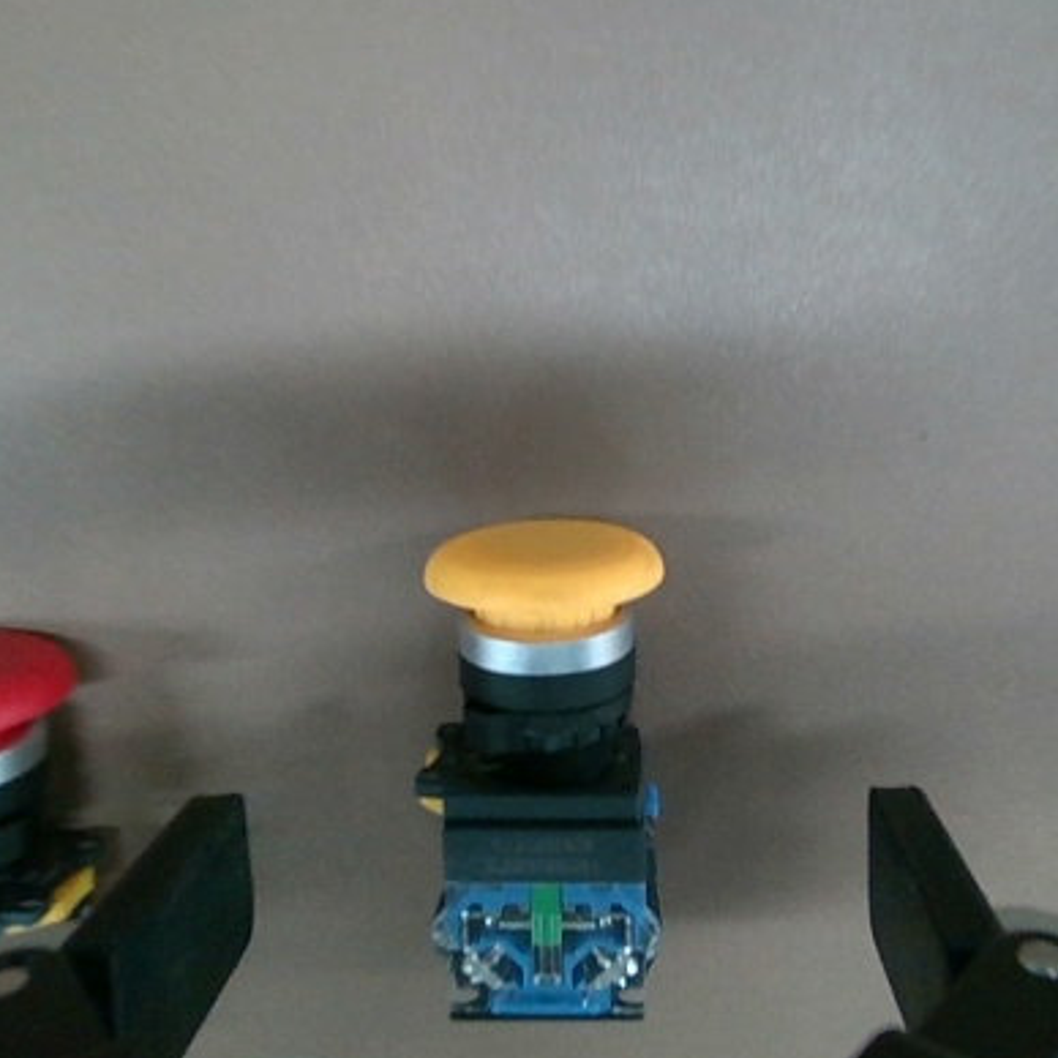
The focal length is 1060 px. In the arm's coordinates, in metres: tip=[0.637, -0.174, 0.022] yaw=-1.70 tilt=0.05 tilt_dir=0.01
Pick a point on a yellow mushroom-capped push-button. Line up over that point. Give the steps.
Yellow mushroom-capped push-button: at (538, 767)
Spot straight below the gripper: (562, 783)
Offset right in the picture ≈ -0.004 m
Offset up in the picture ≈ 0.001 m
Picture right, in the arm's axes = (cos(yaw), sin(yaw)) = (cos(-1.70), sin(-1.70)) = (-0.129, -0.992)
Picture up, in the arm's axes = (-sin(yaw), cos(yaw)) = (0.992, -0.129)
Move = offset right × picture right + offset up × picture up = -0.004 × (-0.129, -0.992) + 0.001 × (0.992, -0.129) = (0.002, 0.004) m
New position = tip + move = (0.637, -0.174) + (0.002, 0.004) = (0.639, -0.170) m
Length of the move = √(0.002² + 0.004²) = 0.004 m
Lined up before moving (within 0.02 m)? 0.004 < 0.02, so yes
